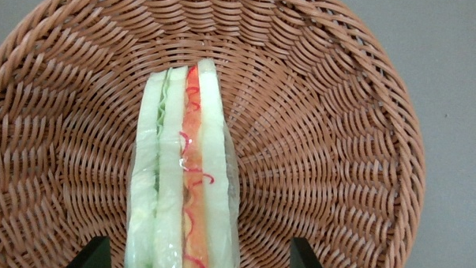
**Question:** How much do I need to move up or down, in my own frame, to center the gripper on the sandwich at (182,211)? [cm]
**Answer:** 2.5 cm up

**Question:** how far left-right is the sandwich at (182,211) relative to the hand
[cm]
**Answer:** 0.8 cm left

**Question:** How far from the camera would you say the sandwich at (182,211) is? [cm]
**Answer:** 14.1 cm

